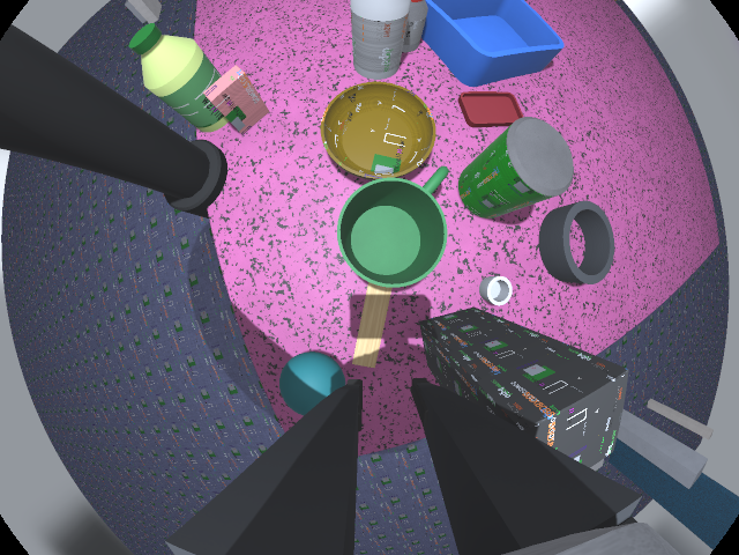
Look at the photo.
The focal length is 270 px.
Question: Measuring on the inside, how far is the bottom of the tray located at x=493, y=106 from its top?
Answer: approximately 8 mm

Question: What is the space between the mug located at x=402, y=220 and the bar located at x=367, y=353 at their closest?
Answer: approximately 5 mm

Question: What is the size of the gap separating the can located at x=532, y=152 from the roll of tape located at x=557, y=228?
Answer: approximately 54 mm

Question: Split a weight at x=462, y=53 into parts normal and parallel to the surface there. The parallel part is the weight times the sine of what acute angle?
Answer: approximately 90°

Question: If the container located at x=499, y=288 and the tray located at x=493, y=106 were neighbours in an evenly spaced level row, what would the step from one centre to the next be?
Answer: approximately 223 mm

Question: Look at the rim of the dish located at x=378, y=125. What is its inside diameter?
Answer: approximately 110 mm

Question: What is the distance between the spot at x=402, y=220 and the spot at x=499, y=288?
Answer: approximately 132 mm

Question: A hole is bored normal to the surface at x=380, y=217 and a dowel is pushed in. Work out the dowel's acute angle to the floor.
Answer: approximately 90°

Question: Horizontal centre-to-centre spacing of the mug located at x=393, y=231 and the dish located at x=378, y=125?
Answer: approximately 114 mm

